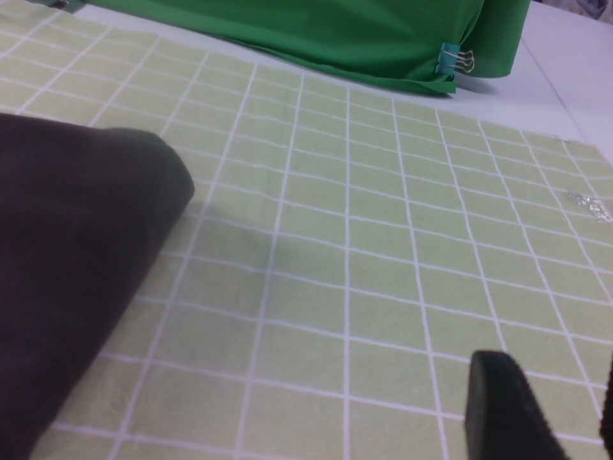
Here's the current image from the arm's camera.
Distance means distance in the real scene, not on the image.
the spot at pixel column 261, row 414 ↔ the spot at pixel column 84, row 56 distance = 14.8 inches
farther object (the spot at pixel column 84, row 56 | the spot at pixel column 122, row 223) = The spot at pixel column 84, row 56
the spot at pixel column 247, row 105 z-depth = 20.0 inches
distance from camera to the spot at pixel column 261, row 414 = 10.4 inches
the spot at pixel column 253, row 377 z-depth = 11.0 inches
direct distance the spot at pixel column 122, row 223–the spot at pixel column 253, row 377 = 3.7 inches
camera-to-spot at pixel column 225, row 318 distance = 12.1 inches
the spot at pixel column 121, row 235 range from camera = 10.7 inches
